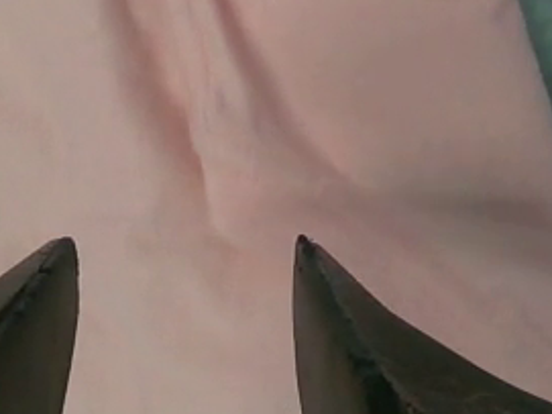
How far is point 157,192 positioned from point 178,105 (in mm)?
27

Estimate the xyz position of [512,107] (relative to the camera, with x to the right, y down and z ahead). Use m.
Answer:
(0.062, -0.027, 0.216)

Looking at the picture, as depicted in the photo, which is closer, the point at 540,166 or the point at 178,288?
the point at 540,166

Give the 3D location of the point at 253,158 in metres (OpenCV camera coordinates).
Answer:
(-0.007, -0.014, 0.231)

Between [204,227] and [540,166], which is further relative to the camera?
[204,227]

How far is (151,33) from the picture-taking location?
22.9 centimetres

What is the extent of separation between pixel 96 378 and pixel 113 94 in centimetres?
9.1

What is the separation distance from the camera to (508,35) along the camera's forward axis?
212 mm

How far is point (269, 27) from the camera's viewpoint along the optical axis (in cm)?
22.3

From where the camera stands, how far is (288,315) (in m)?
0.239

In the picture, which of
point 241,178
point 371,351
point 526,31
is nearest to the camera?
point 371,351

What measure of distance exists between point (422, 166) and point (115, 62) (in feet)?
0.307

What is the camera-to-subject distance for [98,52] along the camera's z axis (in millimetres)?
233

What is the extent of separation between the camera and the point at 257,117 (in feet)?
0.750

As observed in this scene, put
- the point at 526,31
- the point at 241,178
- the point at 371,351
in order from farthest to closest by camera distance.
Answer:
the point at 241,178, the point at 526,31, the point at 371,351

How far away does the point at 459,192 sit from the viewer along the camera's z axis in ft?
0.731

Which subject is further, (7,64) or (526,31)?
(7,64)

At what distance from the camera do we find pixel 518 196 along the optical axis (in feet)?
0.722

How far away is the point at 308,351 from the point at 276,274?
0.111 m

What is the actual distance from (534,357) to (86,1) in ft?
0.533

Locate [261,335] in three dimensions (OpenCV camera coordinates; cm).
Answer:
(-0.5, 3.8, 24.2)

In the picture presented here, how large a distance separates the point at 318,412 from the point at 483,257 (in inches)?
4.80

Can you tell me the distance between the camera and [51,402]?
0.419 ft
